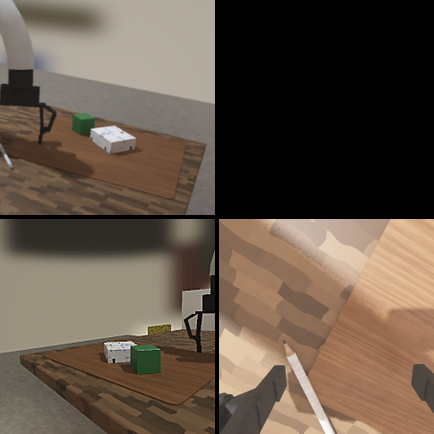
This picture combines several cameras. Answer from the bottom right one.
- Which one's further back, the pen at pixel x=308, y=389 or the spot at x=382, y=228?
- the pen at pixel x=308, y=389
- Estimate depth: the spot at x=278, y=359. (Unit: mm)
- 154 mm
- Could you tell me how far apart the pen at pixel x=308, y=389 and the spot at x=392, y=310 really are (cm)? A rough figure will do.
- 9 cm
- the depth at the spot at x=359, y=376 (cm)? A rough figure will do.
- 15 cm
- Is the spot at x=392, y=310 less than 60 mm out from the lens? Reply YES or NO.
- NO
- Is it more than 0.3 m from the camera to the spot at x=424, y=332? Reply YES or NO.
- NO
